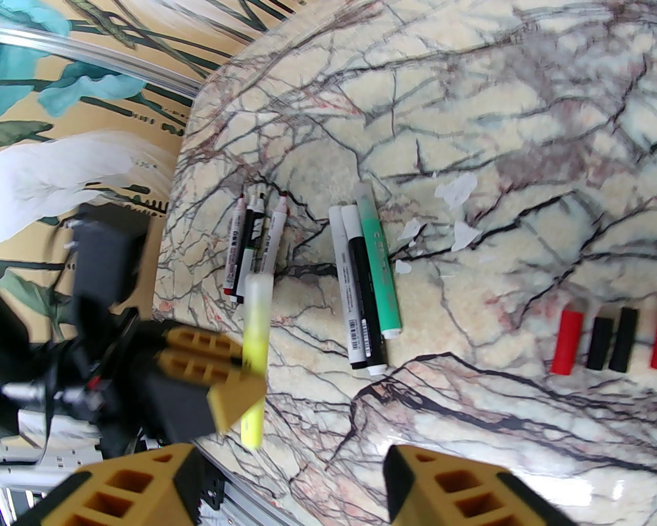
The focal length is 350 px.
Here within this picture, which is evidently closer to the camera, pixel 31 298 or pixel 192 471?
pixel 192 471

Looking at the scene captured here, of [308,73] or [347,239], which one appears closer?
[347,239]

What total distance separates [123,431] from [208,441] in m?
0.323

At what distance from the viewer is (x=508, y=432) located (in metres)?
0.172

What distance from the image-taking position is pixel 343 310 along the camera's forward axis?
299 millimetres

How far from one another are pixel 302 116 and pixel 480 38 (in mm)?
231

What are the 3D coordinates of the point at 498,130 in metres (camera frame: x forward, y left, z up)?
(0.209, -0.151, 0.102)

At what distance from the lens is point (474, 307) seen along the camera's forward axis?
212 mm

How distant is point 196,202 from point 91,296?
0.434 m

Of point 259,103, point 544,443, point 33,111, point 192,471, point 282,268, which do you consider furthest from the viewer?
point 33,111

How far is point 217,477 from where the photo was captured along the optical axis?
39.3 cm

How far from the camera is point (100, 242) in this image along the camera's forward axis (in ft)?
0.476

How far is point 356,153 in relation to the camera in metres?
0.315

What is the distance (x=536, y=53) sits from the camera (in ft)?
0.587

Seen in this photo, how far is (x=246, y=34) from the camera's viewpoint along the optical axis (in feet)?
1.843

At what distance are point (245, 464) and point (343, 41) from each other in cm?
53.0

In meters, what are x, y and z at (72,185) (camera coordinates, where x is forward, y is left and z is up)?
(0.598, 0.475, 0.171)
